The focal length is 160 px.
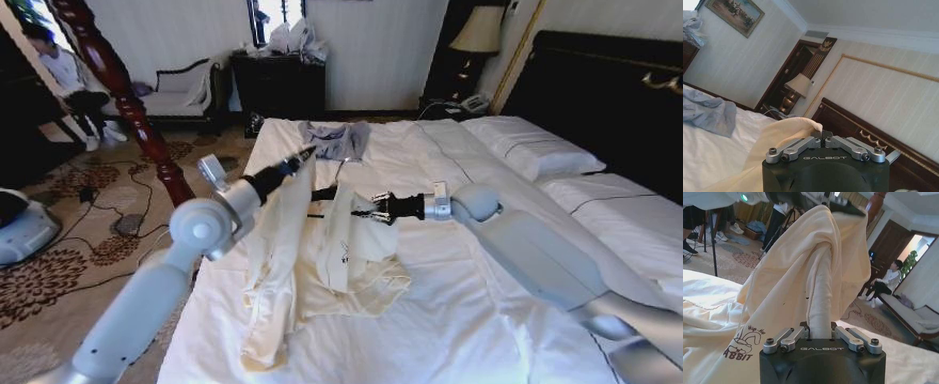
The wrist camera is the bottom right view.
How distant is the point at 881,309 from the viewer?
3758 millimetres

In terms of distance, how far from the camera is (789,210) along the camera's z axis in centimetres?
282.2

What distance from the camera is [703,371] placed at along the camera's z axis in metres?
0.346

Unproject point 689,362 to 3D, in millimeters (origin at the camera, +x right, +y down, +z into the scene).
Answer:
(-270, 166, 349)

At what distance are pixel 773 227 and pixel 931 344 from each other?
3363 millimetres

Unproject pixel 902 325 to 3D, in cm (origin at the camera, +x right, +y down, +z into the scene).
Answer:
(207.0, 81.7, 343.7)

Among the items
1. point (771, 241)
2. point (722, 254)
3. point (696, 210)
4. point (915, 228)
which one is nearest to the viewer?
point (696, 210)

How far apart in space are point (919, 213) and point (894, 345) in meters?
4.708

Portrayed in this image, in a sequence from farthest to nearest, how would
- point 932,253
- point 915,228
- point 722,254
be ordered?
point 915,228
point 932,253
point 722,254

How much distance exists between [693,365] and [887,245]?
502.7 centimetres

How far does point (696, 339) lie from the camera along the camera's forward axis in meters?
0.402

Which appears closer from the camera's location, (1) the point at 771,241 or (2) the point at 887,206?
(1) the point at 771,241

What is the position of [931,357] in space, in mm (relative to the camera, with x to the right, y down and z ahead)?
(790, 447, 1006)

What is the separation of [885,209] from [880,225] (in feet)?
1.532

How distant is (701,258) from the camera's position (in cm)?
191.6

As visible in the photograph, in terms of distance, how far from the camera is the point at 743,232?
313.4cm

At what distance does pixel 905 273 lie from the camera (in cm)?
423.0

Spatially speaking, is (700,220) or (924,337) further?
(924,337)

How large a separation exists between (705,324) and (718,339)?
0.058 meters

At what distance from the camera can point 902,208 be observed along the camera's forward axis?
13.649 feet

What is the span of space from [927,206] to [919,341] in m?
3.080

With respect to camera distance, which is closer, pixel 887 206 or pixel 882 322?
pixel 882 322

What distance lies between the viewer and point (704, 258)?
6.356ft
